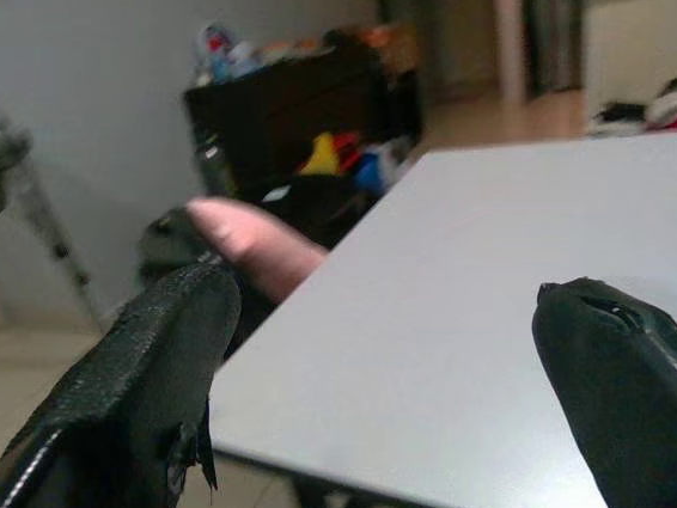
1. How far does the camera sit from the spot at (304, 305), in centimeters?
50
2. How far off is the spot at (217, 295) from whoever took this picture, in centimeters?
9
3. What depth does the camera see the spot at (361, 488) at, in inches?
12
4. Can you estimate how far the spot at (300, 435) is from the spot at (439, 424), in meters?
0.10
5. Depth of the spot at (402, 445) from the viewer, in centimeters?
31
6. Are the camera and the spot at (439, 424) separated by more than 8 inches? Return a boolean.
True
